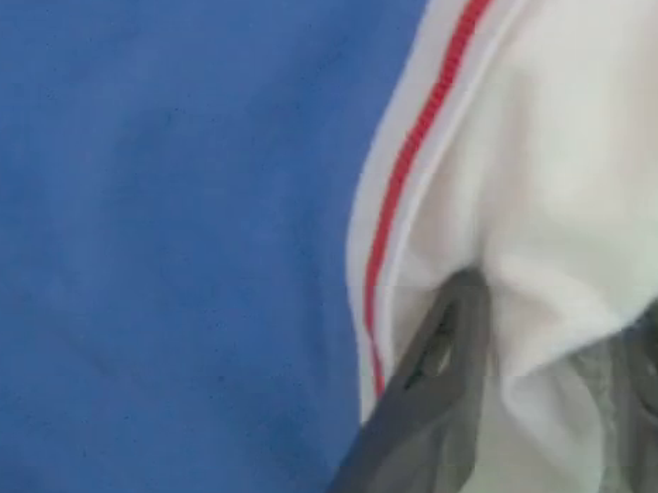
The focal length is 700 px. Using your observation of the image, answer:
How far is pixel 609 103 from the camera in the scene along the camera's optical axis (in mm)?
80

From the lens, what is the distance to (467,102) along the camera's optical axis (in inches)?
3.40

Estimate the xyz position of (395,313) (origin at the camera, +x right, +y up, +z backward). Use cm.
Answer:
(1.0, -1.0, -10.2)

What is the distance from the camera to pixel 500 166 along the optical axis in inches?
3.45

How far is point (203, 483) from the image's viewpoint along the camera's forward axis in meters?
0.137

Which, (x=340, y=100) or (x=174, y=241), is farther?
(x=174, y=241)

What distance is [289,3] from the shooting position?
105 millimetres

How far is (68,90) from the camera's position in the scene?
124 mm

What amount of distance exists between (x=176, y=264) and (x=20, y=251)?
3.0cm

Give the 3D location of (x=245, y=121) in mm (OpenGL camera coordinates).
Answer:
(-12, 19, -113)

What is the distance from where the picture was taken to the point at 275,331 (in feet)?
0.396

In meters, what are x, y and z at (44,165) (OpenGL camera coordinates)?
(-0.045, 0.013, -0.129)

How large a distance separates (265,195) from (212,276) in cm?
1.8

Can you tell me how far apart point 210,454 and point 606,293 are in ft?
0.265

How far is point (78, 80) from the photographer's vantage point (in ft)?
0.402

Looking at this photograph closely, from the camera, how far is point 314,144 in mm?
108

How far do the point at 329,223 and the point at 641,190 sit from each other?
0.048m

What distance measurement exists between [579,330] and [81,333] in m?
0.089
